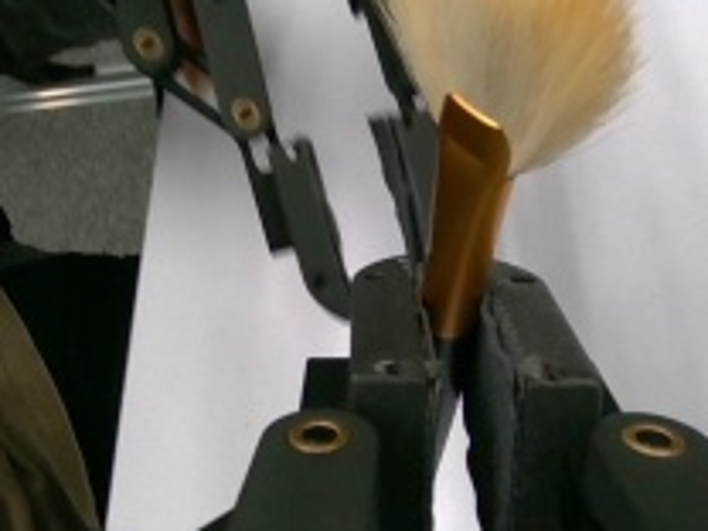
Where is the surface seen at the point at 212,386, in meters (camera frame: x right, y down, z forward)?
(-0.050, 0.043, 0.262)

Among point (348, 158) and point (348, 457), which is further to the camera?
point (348, 158)

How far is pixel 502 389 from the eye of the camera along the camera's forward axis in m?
0.080

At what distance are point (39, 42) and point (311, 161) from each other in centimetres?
17.9

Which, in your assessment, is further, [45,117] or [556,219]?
[45,117]

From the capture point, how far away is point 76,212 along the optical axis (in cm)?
123.0

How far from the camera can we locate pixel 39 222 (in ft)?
4.044

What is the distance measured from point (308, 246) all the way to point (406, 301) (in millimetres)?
69

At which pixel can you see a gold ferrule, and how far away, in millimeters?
(464,219), 84 millimeters

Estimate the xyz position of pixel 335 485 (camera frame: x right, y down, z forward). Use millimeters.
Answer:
(-2, 19, 63)

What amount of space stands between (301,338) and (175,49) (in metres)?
0.133

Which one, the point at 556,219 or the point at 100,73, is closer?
the point at 556,219

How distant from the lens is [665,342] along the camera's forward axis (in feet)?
0.795

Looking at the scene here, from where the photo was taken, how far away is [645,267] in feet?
0.845

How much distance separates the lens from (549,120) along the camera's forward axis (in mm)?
77

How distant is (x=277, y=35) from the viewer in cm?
34.9

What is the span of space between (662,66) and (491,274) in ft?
0.816

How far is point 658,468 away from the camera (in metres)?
0.064
